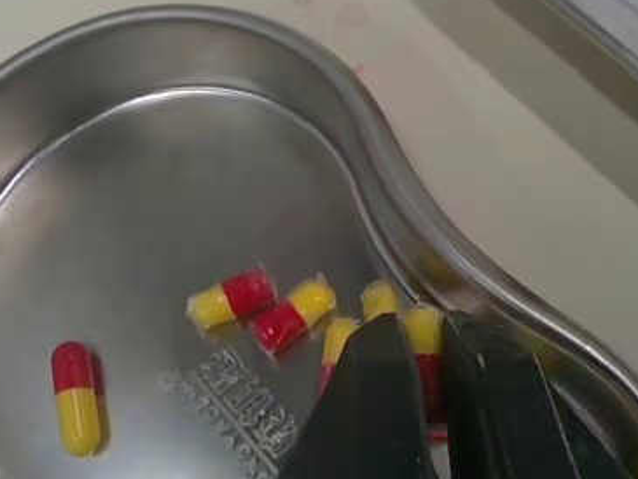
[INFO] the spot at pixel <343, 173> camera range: 157 mm.
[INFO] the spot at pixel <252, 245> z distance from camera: 154 mm.
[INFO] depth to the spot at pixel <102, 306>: 153 mm.
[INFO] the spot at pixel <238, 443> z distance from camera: 138 mm.
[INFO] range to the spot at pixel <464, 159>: 160 mm.
